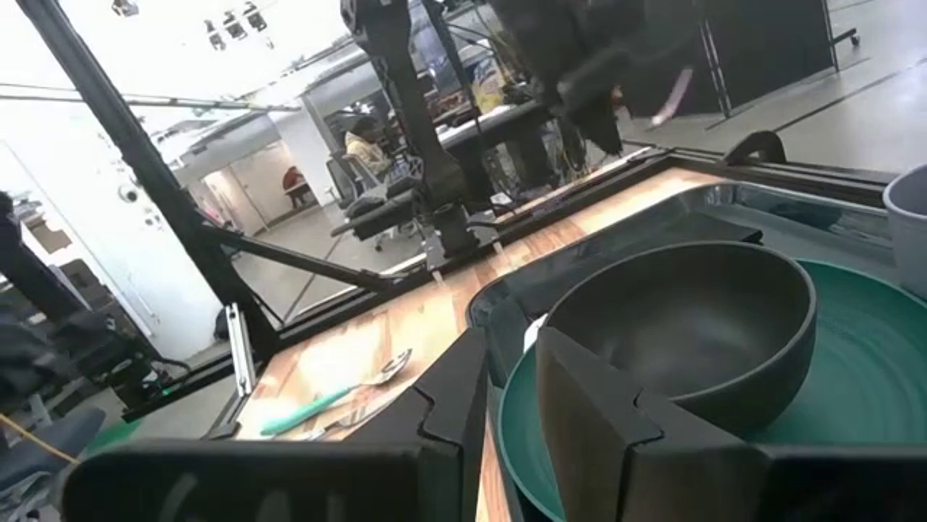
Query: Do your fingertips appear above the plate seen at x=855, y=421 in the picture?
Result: yes
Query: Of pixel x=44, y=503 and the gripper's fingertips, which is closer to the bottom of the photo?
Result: pixel x=44, y=503
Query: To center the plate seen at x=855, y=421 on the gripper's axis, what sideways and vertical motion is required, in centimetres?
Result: right by 19.3 cm, down by 10.7 cm
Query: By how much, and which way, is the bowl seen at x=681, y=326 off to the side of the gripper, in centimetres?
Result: right by 14.0 cm
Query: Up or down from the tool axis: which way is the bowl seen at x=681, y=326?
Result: down
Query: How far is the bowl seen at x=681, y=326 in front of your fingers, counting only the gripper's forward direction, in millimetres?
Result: 195 mm
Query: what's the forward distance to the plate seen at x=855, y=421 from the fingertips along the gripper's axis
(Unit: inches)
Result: 4.1 in
